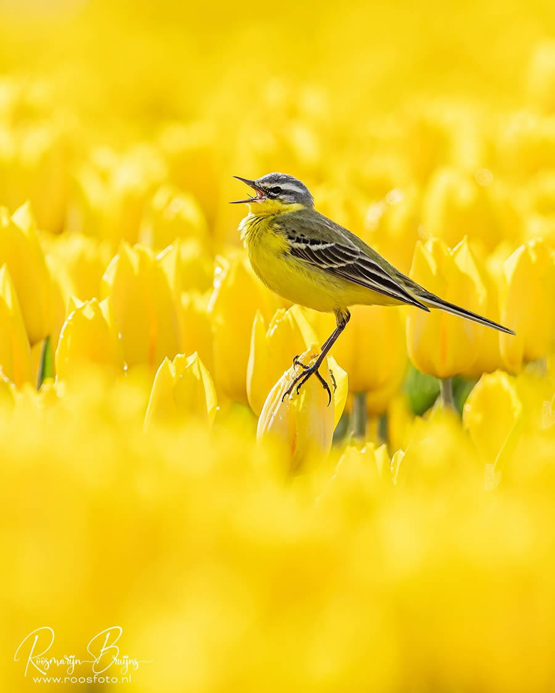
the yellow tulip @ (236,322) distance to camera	63.9 cm
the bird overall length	17.1 cm
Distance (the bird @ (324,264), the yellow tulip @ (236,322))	14.8 cm
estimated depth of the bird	77.5 cm
